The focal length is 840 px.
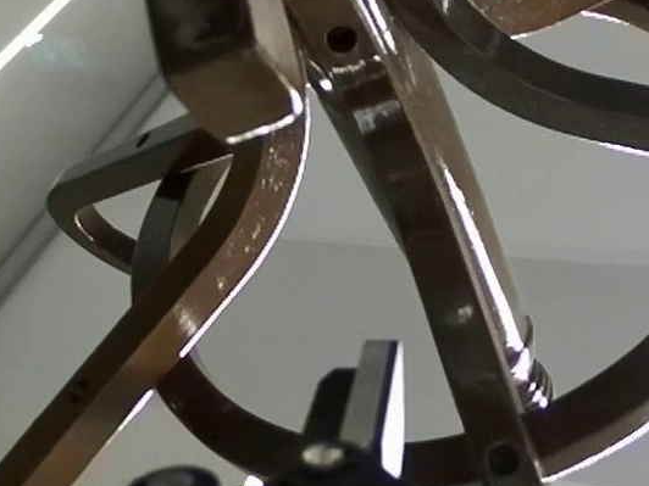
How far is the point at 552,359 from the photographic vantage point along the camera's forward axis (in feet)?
3.88

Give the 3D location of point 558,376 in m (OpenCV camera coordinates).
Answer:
(0.336, 0.193, 1.162)

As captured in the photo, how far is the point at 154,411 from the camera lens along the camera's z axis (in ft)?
4.69

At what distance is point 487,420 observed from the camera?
0.24m

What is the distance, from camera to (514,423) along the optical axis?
23.7 centimetres

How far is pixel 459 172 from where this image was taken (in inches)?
11.85

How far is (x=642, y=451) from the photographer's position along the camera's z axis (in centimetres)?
103.7

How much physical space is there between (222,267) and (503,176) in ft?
6.29

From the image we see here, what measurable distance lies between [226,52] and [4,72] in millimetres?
2778

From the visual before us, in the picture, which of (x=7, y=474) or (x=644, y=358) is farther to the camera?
(x=7, y=474)

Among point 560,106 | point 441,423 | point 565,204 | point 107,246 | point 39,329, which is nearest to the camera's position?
point 560,106

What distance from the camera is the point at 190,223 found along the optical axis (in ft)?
1.33

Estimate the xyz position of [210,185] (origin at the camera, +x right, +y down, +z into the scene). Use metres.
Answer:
(-0.052, -0.027, 0.411)

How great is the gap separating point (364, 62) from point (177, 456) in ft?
3.87

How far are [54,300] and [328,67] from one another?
94.52 inches

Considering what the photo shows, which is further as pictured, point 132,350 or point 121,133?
point 121,133

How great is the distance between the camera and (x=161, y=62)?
12.6 cm

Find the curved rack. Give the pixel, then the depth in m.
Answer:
(448, 230), 0.250 m
